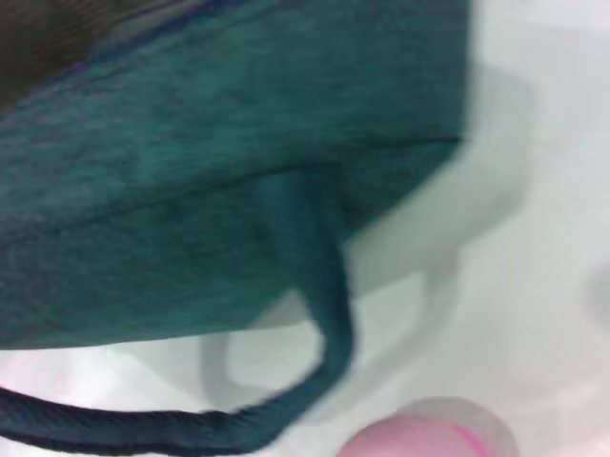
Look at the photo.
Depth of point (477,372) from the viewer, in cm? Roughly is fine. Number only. 23
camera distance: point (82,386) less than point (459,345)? no
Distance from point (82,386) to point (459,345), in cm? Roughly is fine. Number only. 20
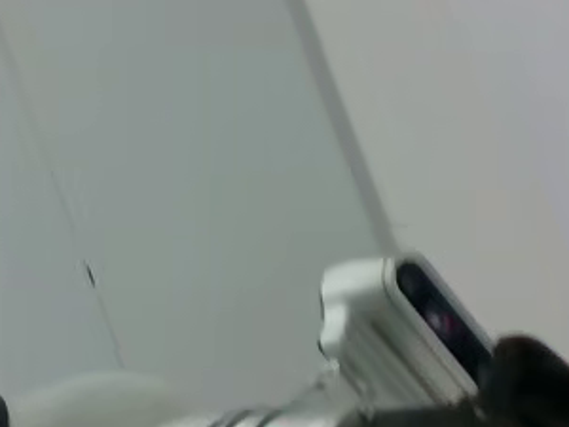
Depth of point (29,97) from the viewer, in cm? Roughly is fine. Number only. 149
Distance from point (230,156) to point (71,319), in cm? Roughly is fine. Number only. 30
